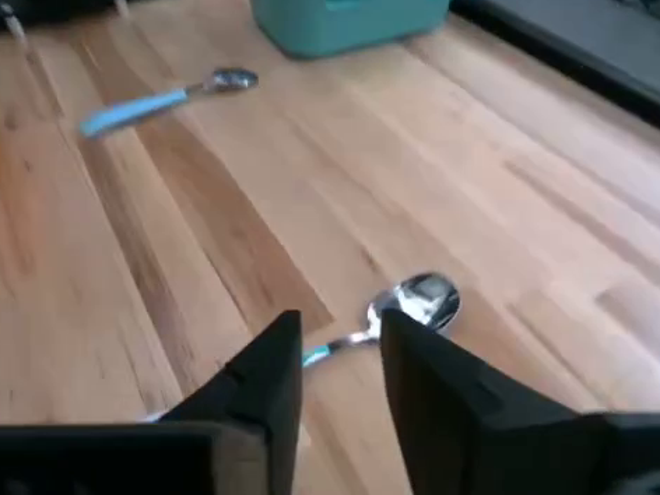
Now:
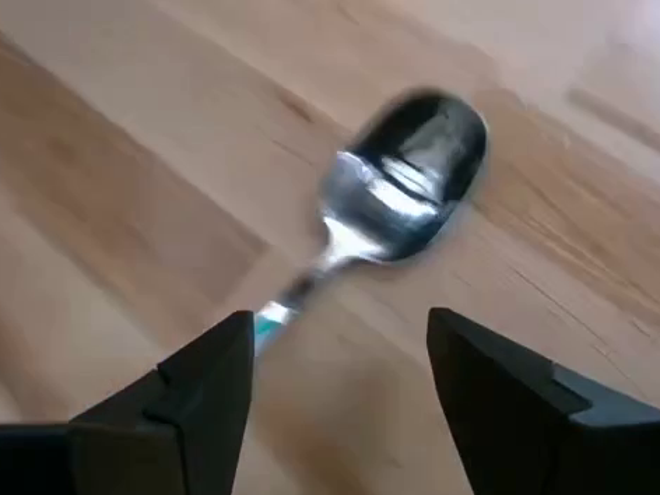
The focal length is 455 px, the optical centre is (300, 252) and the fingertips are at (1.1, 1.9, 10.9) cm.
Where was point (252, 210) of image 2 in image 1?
[331, 300]
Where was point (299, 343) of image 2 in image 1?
[334, 371]
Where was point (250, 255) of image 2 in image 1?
[324, 321]
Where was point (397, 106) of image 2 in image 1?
[422, 275]
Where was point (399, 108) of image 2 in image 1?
[423, 275]
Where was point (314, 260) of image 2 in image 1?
[355, 334]
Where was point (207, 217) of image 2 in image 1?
[306, 295]
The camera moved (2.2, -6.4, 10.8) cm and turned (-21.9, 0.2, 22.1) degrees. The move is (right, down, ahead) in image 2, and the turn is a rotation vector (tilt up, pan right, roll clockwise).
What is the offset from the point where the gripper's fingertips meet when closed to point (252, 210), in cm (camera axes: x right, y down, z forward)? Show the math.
Same point in image 1: (331, 300)
Lens distortion: small
Corrected for the turn = (331, 300) rotated by (21.9, -0.2, -22.1) degrees = (313, 111)
Parallax in y = 111 - 210 = -99 px
Pixels from centre = 111 - 252 = -141 px
Depth = (focal length × move down - pixels from centre × move ahead) / parallax = (455 × (-6.4) - (-141) × 10.8) / (-99) = (-2912 - (-1522.8)) / (-99) = -1389.2 / (-99) = 14.0 cm
Right of the camera = (x - centre x) × depth / focal length = (252 - 300) × 14.0 / 455 = -1.5 cm
Down from the camera = (y - centre y) × depth / focal length = (210 - 252) × 14.0 / 455 = -1.3 cm
From the fingertips = (right, down, depth) - fingertips = (-1.5, -1.3, 14.0) - (1.1, 1.9, 10.9) = (-2.6, -3.2, 3.1) cm
Between the fingers? no
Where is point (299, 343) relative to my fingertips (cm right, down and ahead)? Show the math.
Same point in image 1: (334, 371)
Lens distortion: small
Corrected for the turn = (334, 371) rotated by (21.9, -0.2, -22.1) degrees = (340, 178)
Parallax in y = 178 - 343 = -165 px
Pixels from centre = 178 - 252 = -74 px
Depth = (focal length × move down - pixels from centre × move ahead) / parallax = (455 × (-6.4) - (-74) × 10.8) / (-165) = (-2912 - (-799.2)) / (-165) = -2112.8 / (-165) = 12.8 cm
Right of the camera = (x - centre x) × depth / focal length = (299 - 300) × 12.8 / 455 = 0.0 cm
Down from the camera = (y - centre y) × depth / focal length = (343 - 252) × 12.8 / 455 = 2.6 cm
From the fingertips = (right, down, depth) - fingertips = (0.0, 2.6, 12.8) - (1.1, 1.9, 10.9) = (-1.1, 0.7, 1.9) cm
Between the fingers? no
